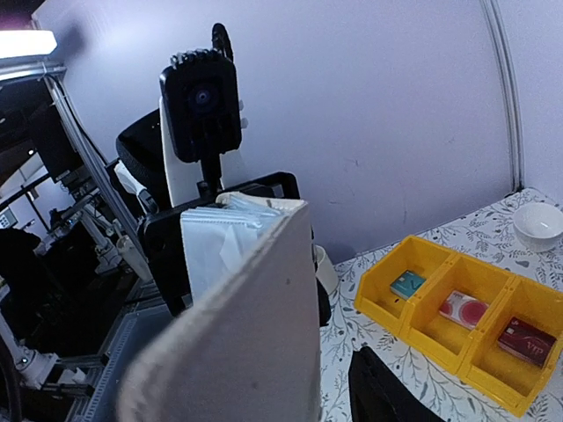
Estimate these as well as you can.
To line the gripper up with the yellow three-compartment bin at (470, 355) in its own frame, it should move 25.2 cm to the right and 22.6 cm down.
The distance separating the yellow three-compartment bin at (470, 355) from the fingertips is 36.6 cm.
